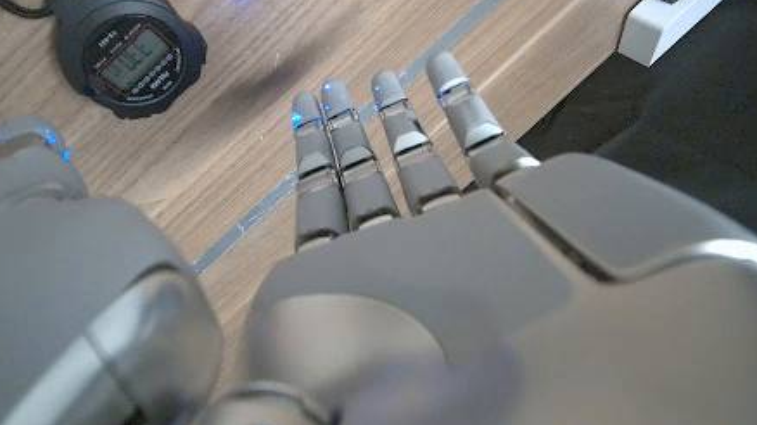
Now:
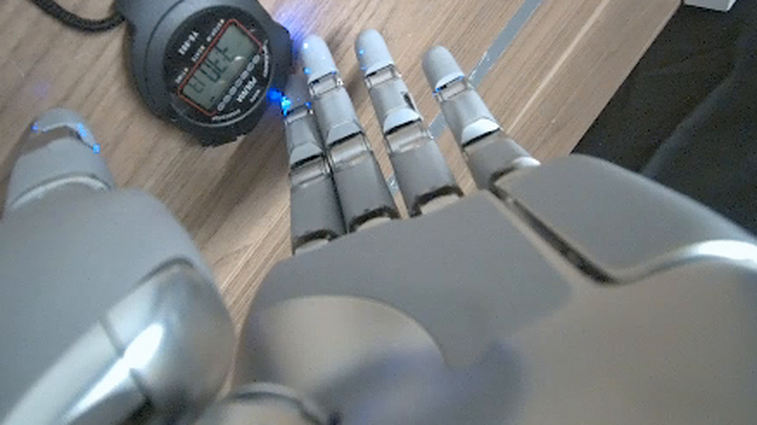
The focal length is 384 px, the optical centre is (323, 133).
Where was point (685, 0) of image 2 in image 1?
[618, 48]
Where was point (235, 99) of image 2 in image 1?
[149, 86]
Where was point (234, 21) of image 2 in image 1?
[149, 26]
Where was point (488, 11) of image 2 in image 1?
[407, 36]
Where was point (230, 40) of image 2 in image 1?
[146, 40]
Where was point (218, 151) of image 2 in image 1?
[135, 122]
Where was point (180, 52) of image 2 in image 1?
[100, 45]
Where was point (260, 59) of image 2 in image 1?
[173, 57]
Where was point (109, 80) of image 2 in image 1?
[41, 54]
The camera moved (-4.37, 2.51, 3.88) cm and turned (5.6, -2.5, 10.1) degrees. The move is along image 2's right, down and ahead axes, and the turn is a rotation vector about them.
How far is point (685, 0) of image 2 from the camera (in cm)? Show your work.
In image 1: (618, 48)
Lens distortion: small, but non-square pixels can throw off triangulation
Depth ~ 46.0 cm
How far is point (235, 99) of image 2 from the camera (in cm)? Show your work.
In image 1: (149, 86)
Lens distortion: small
Corrected for the turn = (149, 86) rotated by (-5.6, 2.5, -10.1) degrees = (167, 153)
Shift in x = 167 - 235 = -68 px
Pixels from centre = 167 - 323 = -156 px
Depth = (focal length * move right - pixels from centre * move ahead) / shift = (384 * (-4.37) - (-156) * 3.88) / (-68) = (-1678.08 - (-605.28)) / (-68) = -1072.8 / (-68) = 15.8 cm
